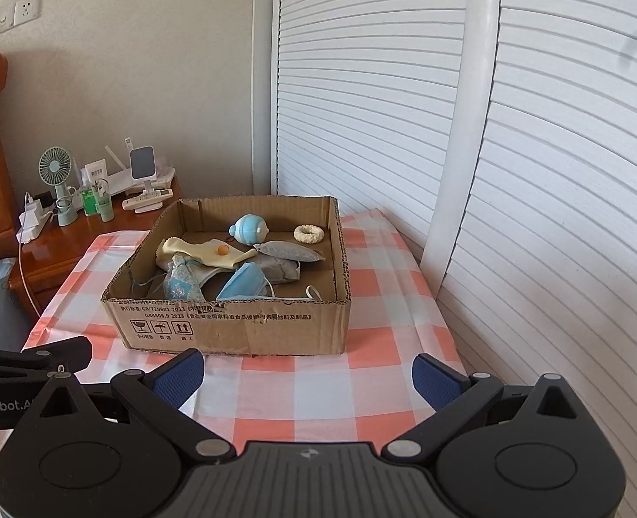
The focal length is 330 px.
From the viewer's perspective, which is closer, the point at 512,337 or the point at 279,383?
the point at 279,383

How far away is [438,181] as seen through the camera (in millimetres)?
456

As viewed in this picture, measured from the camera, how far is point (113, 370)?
28.7 cm

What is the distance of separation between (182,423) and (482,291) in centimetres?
40.2

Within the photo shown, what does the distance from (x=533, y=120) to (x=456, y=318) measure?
29.0 centimetres

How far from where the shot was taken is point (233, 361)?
0.312m

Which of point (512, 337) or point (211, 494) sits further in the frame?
point (512, 337)

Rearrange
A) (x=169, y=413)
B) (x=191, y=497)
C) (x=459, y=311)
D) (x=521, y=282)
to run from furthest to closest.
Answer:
(x=459, y=311), (x=521, y=282), (x=169, y=413), (x=191, y=497)

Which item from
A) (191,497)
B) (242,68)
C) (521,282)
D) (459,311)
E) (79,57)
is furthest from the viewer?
(242,68)

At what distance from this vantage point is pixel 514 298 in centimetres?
33.7

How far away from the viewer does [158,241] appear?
404 millimetres

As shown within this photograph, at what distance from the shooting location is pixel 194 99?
2.808 ft

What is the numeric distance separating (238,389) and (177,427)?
243 mm

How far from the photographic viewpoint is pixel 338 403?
0.914 feet

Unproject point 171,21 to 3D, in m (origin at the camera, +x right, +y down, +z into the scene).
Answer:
(-0.416, -0.699, 0.683)

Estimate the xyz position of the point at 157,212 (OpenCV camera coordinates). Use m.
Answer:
(-0.380, -0.113, 0.698)

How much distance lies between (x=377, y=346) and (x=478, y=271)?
0.170 metres

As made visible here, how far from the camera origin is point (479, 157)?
34.0cm

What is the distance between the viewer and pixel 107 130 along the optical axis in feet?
2.513

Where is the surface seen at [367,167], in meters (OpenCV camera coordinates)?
(0.096, -0.179, 0.610)

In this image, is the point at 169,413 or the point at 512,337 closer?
the point at 169,413

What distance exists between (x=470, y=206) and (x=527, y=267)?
0.348 feet

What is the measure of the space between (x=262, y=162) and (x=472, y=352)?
2.929ft
